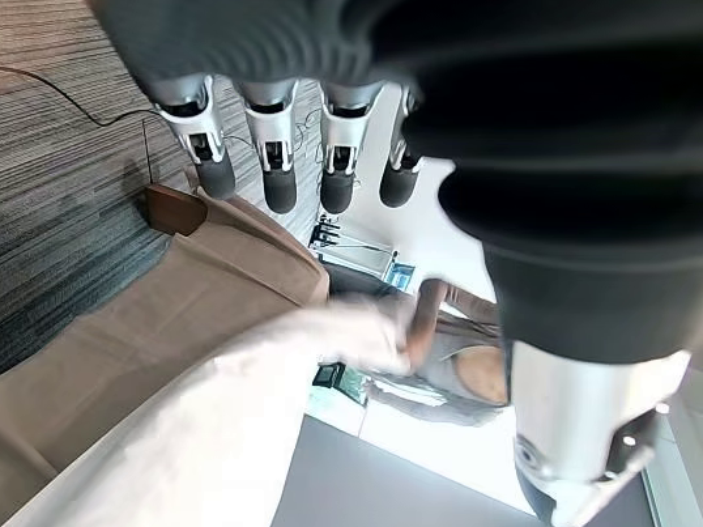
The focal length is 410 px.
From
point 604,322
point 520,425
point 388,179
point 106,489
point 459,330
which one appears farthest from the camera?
point 459,330

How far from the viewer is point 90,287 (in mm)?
973

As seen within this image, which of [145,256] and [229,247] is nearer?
[229,247]

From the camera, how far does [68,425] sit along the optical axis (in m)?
0.526

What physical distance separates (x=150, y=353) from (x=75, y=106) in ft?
1.721

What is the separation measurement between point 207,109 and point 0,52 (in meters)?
0.792

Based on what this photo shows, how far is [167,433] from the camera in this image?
0.490 metres

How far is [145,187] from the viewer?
104.9 cm

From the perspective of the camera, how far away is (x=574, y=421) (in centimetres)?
11.3

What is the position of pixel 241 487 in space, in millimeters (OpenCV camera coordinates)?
(-140, 284, 496)

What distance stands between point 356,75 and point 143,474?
522 mm

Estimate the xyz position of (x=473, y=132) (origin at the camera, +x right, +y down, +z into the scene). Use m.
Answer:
(0.020, -0.022, 0.071)

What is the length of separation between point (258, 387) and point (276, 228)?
0.419 metres

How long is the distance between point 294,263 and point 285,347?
0.825ft

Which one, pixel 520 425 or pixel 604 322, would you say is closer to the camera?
pixel 604 322

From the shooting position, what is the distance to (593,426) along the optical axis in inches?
4.35

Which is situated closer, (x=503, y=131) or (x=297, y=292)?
(x=503, y=131)

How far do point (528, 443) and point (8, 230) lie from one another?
921 millimetres

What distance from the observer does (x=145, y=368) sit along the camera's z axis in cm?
61.1

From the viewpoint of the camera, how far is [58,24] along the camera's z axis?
721 mm

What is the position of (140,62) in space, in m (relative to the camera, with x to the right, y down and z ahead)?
(-0.043, -0.041, 0.085)

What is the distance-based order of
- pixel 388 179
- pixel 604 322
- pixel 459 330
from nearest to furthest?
pixel 604 322
pixel 388 179
pixel 459 330

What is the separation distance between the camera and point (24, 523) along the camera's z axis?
41.5cm
